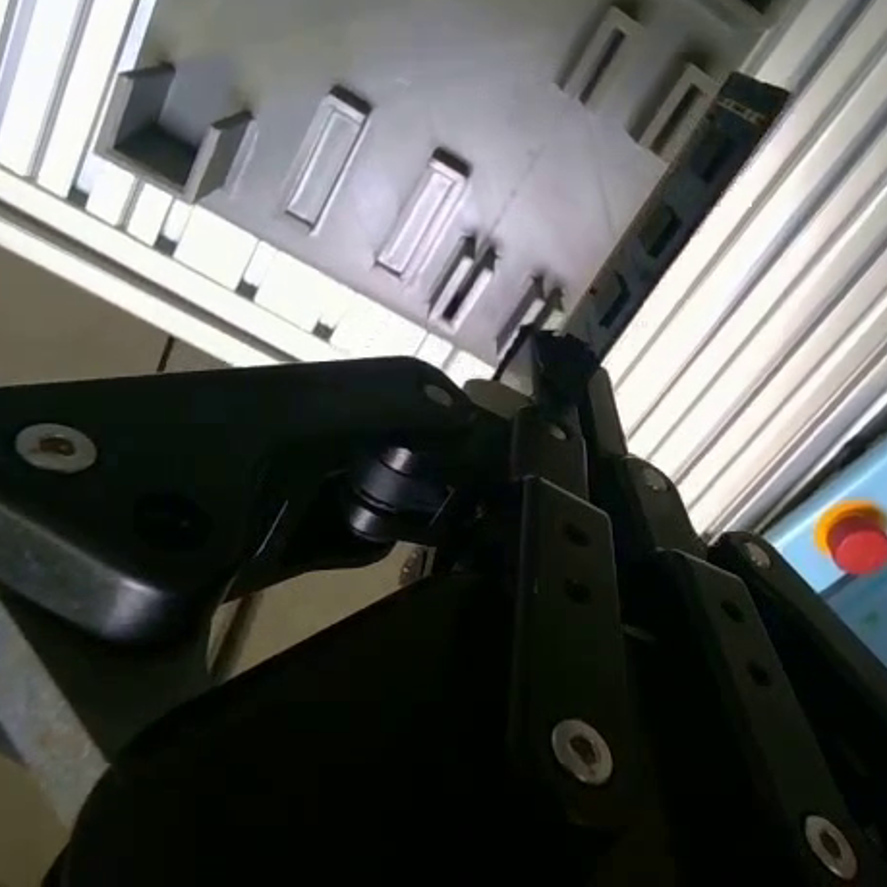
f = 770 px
With the gripper opened to 0.061 m, will the red stop button fit between the fingers?
[A] No
[B] Yes
B
Estimate the camera's range to the red stop button.
[A] 1.350 m
[B] 0.708 m
[C] 0.372 m
C
